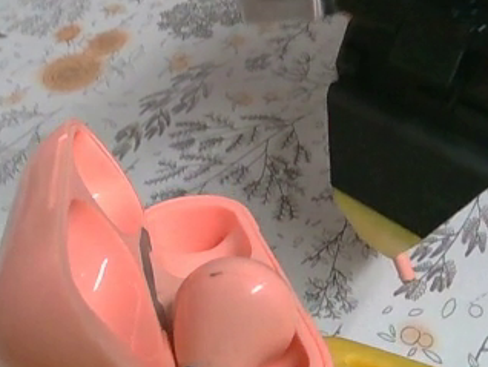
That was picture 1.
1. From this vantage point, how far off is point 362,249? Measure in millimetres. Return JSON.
{"result_mm": 295}
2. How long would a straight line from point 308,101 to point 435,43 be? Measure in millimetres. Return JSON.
{"result_mm": 218}
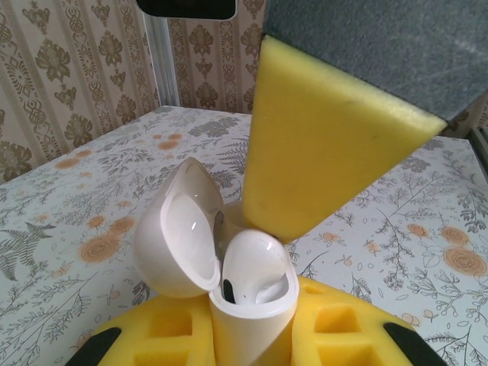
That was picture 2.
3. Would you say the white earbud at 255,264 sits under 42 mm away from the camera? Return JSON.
{"result": false}
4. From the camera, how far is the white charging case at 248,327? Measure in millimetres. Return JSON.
{"result_mm": 60}
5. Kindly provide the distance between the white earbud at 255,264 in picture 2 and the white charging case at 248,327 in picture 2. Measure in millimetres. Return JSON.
{"result_mm": 13}
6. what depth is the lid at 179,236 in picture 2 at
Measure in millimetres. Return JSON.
{"result_mm": 63}
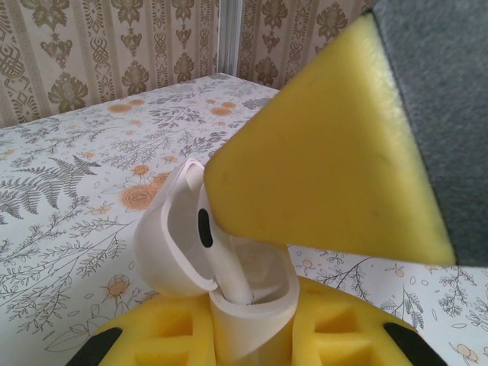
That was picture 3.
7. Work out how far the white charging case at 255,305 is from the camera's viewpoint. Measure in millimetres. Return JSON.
{"result_mm": 63}
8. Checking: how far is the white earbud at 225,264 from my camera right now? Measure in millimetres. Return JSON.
{"result_mm": 63}
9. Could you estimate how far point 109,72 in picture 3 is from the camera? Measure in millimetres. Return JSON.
{"result_mm": 551}
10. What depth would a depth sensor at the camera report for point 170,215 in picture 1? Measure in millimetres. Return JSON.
{"result_mm": 108}
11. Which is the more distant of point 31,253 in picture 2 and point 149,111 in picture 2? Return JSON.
{"result": "point 149,111 in picture 2"}
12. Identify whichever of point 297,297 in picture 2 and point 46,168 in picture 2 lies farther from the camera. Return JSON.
{"result": "point 46,168 in picture 2"}
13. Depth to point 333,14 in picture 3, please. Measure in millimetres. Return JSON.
{"result_mm": 624}
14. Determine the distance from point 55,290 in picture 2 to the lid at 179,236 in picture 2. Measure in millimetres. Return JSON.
{"result_mm": 308}
